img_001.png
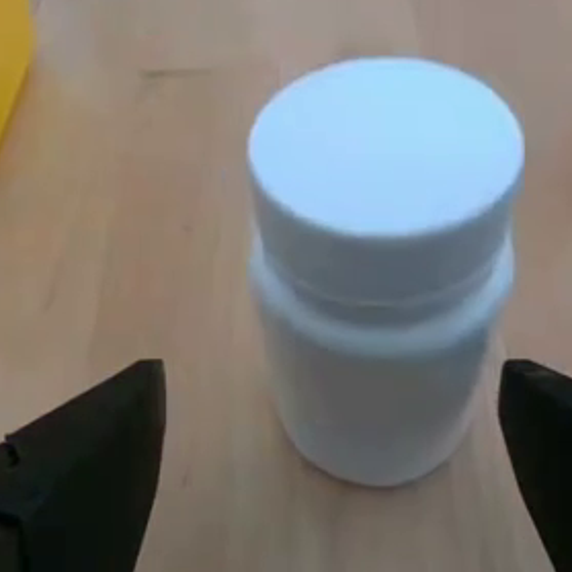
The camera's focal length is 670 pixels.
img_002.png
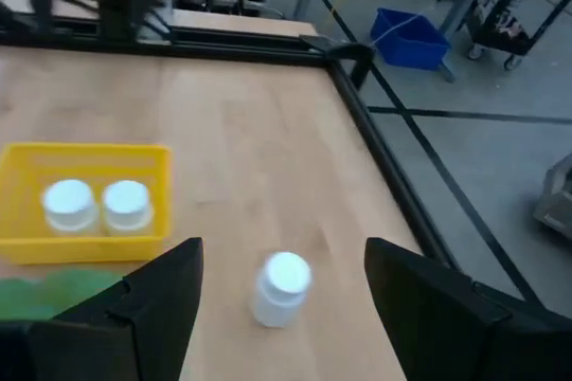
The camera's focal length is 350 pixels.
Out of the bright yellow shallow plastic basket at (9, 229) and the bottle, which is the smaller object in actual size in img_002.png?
bottle
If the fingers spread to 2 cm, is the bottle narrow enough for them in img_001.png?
No
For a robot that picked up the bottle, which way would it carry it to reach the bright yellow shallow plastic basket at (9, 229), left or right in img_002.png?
left
